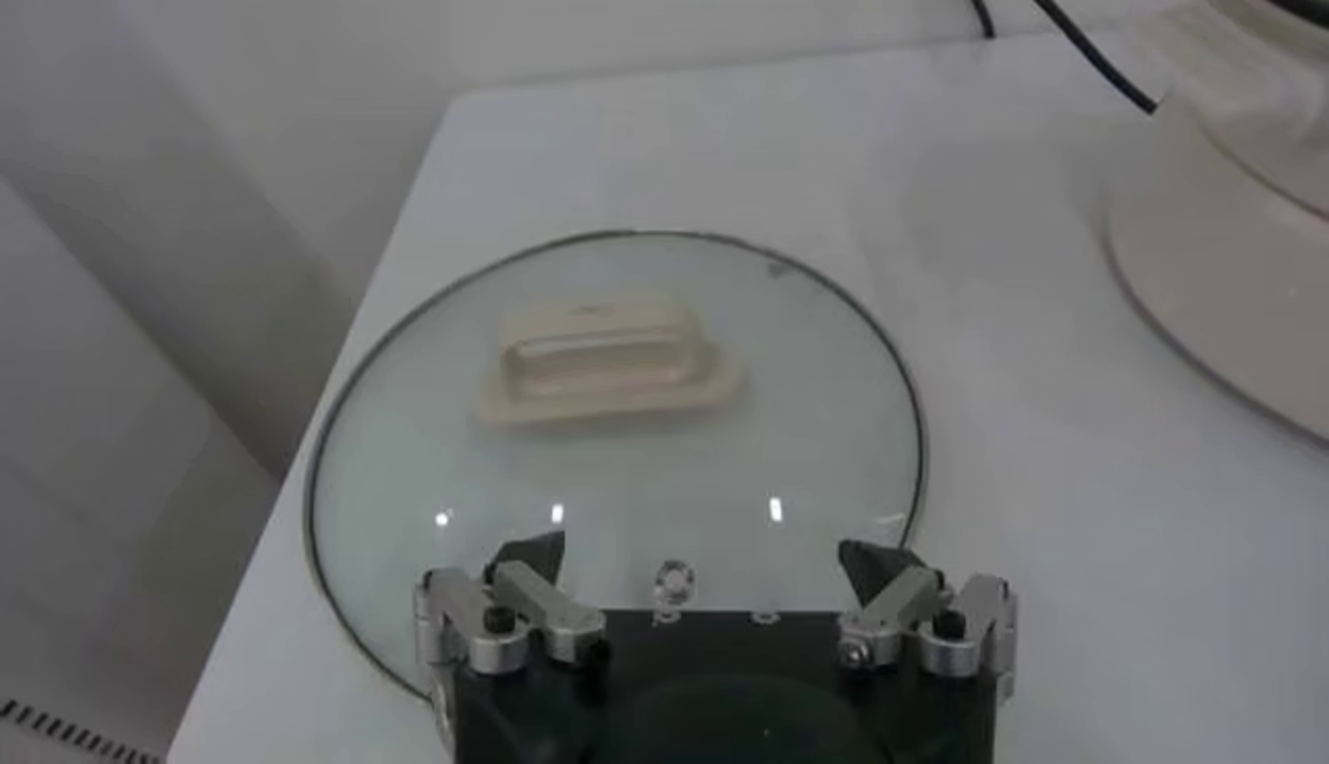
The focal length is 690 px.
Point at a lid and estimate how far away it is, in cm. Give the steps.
Position in the image: (713, 484)
Edges: (306, 495), (909, 387)
Apparent size = √((909 - 306)² + (495 - 387)²) = 613 px
True size ≈ 28.1 cm
Distance from the camera = focal length × true size / apparent size = 690 × 28.1 / 613 = 31.6 cm
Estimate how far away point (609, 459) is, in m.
0.306
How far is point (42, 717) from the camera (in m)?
0.469
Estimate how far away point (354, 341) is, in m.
0.377
